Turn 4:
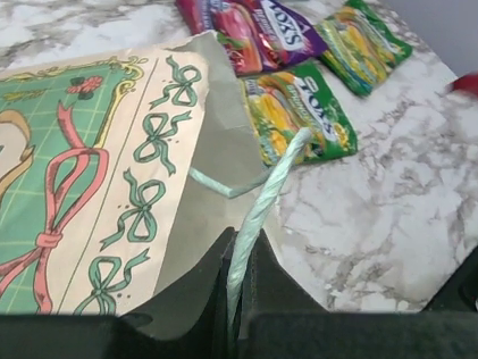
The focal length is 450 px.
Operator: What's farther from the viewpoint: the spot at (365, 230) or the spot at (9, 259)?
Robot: The spot at (365, 230).
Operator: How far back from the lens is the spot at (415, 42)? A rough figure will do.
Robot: 755 mm.
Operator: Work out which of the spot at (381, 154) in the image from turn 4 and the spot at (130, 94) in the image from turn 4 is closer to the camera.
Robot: The spot at (130, 94) in the image from turn 4.
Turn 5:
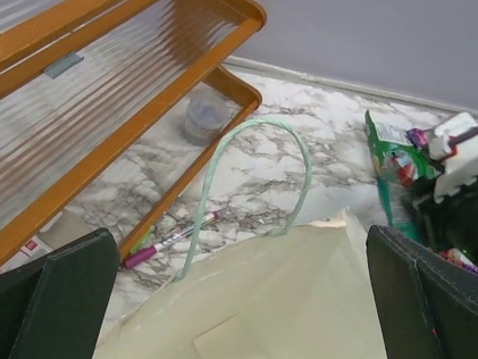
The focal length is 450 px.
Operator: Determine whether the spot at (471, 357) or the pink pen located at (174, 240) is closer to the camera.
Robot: The spot at (471, 357).
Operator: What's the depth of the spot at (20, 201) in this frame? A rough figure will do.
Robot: 534 mm.
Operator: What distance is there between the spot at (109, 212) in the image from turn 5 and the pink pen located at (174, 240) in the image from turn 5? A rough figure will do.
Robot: 90 mm.
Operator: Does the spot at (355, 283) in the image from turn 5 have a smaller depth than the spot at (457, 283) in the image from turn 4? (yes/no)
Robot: Yes.
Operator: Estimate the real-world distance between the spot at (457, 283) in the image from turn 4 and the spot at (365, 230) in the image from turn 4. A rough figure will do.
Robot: 128 mm.
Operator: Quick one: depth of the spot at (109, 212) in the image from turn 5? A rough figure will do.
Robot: 574 mm.
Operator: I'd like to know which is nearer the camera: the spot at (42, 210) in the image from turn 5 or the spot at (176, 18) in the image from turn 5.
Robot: The spot at (42, 210) in the image from turn 5.
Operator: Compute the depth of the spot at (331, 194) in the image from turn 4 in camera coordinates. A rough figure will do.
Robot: 509 mm.
